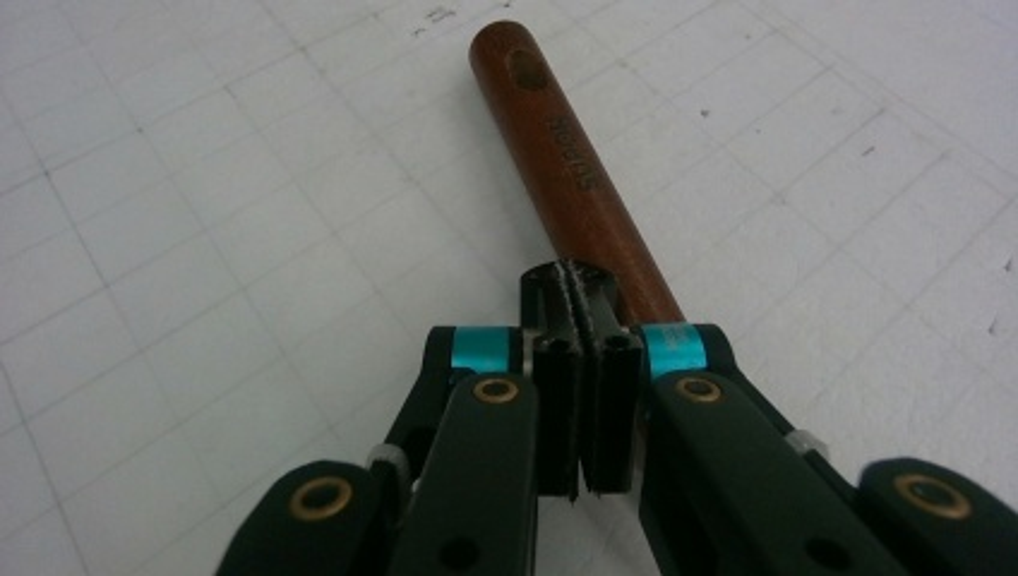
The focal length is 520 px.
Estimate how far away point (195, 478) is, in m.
0.102
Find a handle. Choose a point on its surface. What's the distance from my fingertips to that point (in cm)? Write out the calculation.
Where the fingertips would meet: at (549, 317), depth ≈ 11.2 cm
Handle: at (565, 145), depth ≈ 12.0 cm
Ahead = object depth - fingertip depth = 12.0 - 11.2 = 0.8 cm
Right of the fingertips ≈ 0.4 cm
Down from the fingertips ≈ -3.9 cm
Total distance = sqrt(ahead^2 + right^2 + down^2) = sqrt(0.8^2 + 0.4^2 + (-3.9)^2) = 4.0 cm
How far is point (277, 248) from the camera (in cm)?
12.3
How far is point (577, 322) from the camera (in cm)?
8.2
